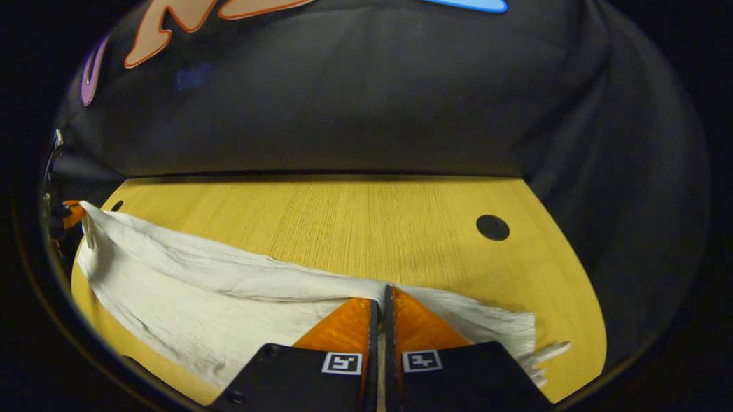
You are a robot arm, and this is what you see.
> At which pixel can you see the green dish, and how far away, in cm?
green dish not visible
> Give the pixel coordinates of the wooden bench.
(350, 218)
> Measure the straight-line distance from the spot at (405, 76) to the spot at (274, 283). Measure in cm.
31.9
